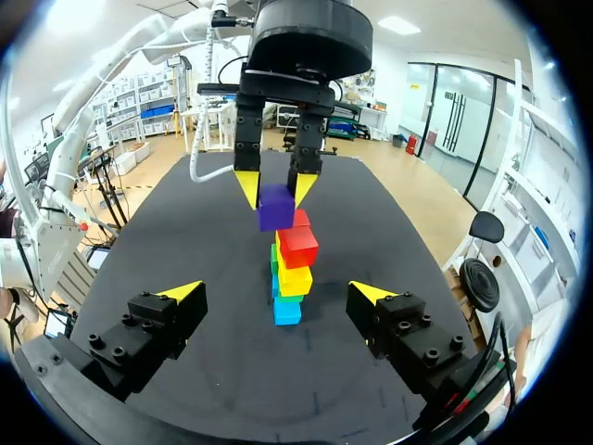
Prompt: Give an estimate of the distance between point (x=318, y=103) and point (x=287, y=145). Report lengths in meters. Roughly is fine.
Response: 2.9 m

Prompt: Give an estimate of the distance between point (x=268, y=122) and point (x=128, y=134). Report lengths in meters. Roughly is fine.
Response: 3.4 m

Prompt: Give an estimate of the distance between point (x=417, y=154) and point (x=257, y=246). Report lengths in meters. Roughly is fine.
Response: 4.7 m

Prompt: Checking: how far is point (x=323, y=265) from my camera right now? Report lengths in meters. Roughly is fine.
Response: 0.3 m

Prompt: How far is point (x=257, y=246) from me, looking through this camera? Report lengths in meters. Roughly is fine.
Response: 0.3 m

